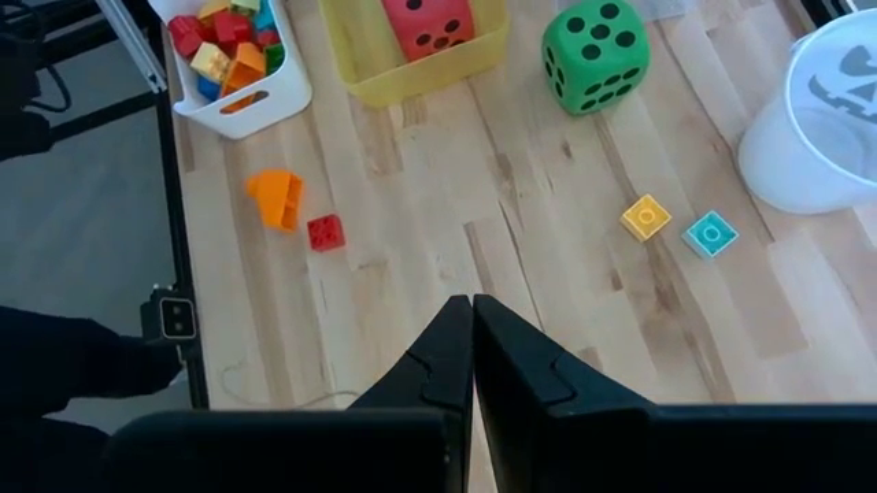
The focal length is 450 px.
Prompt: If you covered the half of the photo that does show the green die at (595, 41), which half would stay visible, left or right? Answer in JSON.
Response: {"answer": "left"}

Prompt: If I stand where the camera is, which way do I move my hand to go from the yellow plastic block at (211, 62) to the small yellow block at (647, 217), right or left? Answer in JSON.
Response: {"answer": "right"}

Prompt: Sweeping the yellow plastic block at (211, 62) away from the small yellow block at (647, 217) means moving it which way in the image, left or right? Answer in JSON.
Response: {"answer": "left"}

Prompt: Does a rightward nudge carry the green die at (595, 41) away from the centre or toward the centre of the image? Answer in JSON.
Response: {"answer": "away from the centre"}

